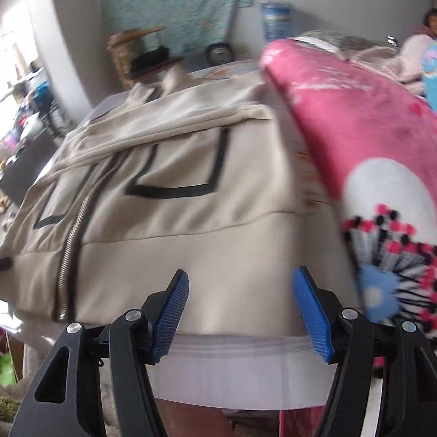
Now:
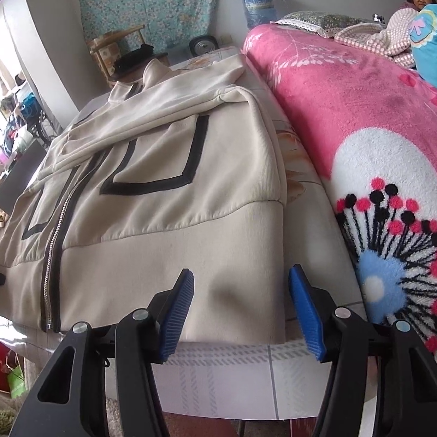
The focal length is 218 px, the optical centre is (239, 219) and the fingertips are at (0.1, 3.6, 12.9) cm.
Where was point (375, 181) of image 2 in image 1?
[378, 206]
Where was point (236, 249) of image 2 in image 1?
[258, 254]
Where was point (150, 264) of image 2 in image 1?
[174, 263]
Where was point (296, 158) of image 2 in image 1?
[311, 179]
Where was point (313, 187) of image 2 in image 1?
[325, 206]
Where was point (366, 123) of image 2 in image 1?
[375, 153]
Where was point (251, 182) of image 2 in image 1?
[273, 194]
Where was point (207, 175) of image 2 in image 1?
[230, 186]
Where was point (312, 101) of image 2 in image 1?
[328, 126]
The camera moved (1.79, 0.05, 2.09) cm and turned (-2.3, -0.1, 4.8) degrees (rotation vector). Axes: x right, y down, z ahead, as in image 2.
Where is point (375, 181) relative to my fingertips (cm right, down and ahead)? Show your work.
Match in image 1: (378, 206)
Lens distortion: too large to triangulate
Depth ≈ 13.5 cm
Right of the camera ≈ 9.9 cm
Down from the camera ≈ -2.8 cm
Offset = (right, down, depth) − fingertips = (9.9, -2.8, 13.5) − (0.1, 3.6, 12.9) = (9.8, -6.4, 0.6) cm
Is that point where the fingertips would close? no
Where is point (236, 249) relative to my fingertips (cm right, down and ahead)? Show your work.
Match in image 1: (258, 254)
Lens distortion: small
Corrected for the turn = (258, 254) rotated by (2.3, 0.1, -4.8) degrees = (261, 243)
Disparity in x = 261 − 236 = 25 px
Pixels from centre = 261 − 239 = 22 px
Depth = (focal length × move right − pixels from centre × move ahead) / disparity = (218 × 1.79 − 22 × 2.09) / 25 = (390.22 − 45.98) / 25 = 344.24 / 25 = 13.8 cm
Right of the camera = (x − centre x) × depth / focal length = (236 − 239) × 13.8 / 218 = -0.2 cm
Down from the camera = (y − centre y) × depth / focal length = (249 − 219) × 13.8 / 218 = 1.9 cm
Offset = (right, down, depth) − fingertips = (-0.2, 1.9, 13.8) − (0.1, 3.6, 12.9) = (-0.3, -1.7, 0.9) cm
Is that point where the fingertips would close? maybe
